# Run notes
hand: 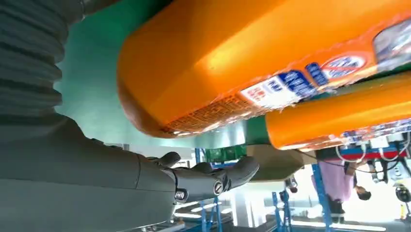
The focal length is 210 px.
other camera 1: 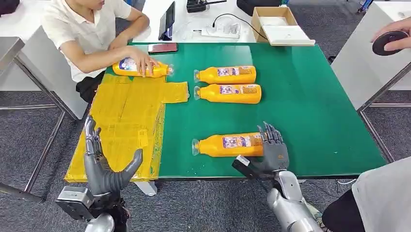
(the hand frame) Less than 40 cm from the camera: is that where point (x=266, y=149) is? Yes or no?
no

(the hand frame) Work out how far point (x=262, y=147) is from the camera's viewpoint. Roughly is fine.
It's roughly 70 cm from the lens.

